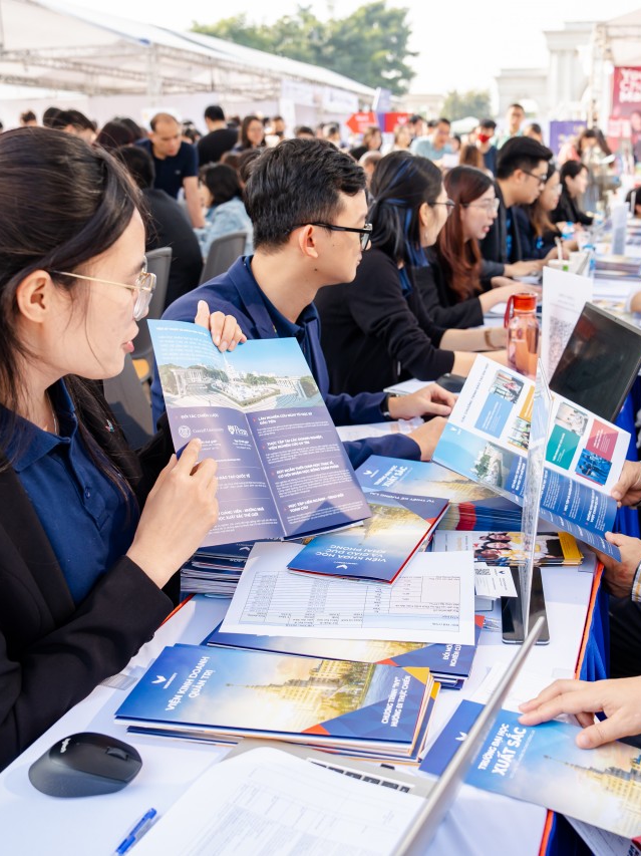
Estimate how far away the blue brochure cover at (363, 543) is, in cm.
141.2
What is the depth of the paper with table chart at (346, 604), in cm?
125.2
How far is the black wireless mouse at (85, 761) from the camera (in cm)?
91.0
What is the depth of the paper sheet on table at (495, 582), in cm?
133.2
